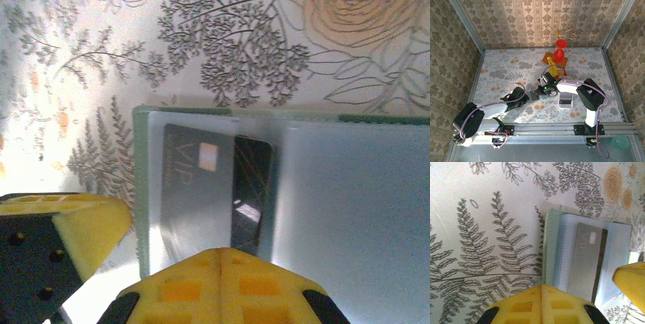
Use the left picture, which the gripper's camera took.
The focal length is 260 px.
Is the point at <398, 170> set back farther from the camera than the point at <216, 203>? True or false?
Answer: False.
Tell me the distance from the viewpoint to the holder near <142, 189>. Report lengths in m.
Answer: The camera is 0.16 meters from the holder near <142, 189>.
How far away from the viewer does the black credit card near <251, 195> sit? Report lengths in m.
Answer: That's 0.10 meters.
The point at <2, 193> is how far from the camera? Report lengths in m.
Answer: The depth is 0.34 meters.
